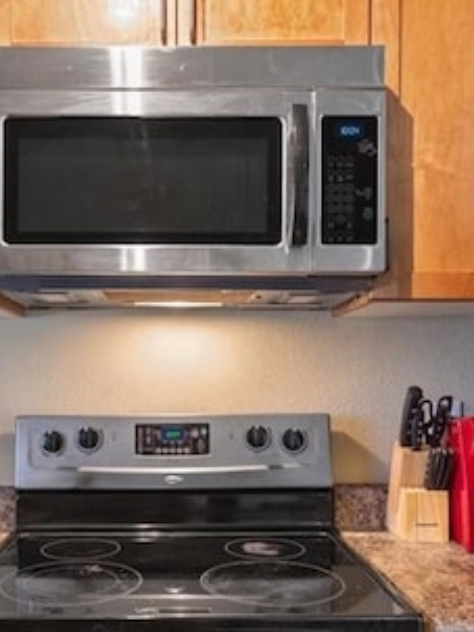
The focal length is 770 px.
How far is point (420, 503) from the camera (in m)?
1.655
